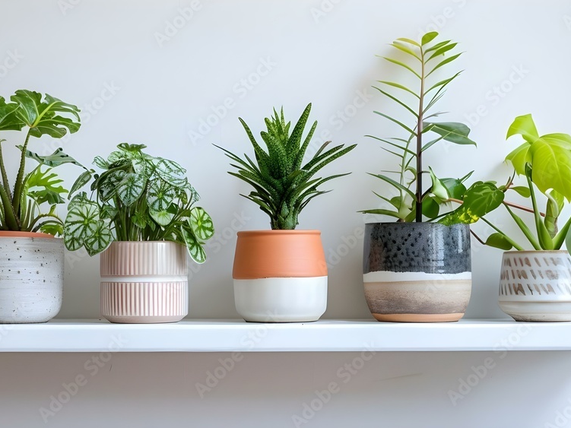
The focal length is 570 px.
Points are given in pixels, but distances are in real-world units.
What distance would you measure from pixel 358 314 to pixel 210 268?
274 mm

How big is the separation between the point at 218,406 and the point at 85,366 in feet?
0.80

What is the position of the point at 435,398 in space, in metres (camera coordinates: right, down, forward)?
(0.26, 0.33, 1.02)

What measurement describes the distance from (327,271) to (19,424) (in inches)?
23.3

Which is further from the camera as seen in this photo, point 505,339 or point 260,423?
point 260,423

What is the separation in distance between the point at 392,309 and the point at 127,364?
470 mm

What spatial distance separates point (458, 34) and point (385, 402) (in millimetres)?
680

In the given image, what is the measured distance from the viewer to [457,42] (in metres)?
1.05

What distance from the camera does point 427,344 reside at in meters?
0.82

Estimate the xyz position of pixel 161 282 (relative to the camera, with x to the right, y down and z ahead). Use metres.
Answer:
(-0.18, 0.10, 0.85)

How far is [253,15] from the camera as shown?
1.05m

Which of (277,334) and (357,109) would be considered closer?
(277,334)

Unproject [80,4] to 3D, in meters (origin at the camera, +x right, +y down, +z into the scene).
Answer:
(-0.37, -0.38, 1.04)

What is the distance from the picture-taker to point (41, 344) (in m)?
0.79

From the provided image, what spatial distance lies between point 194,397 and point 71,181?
17.3 inches

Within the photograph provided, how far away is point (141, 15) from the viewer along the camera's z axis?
1044 millimetres

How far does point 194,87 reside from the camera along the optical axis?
1.04m

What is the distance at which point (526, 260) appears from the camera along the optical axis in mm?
912

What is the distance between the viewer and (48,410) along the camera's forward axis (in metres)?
0.99

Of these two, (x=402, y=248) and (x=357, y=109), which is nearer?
(x=402, y=248)

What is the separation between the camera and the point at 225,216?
102 cm
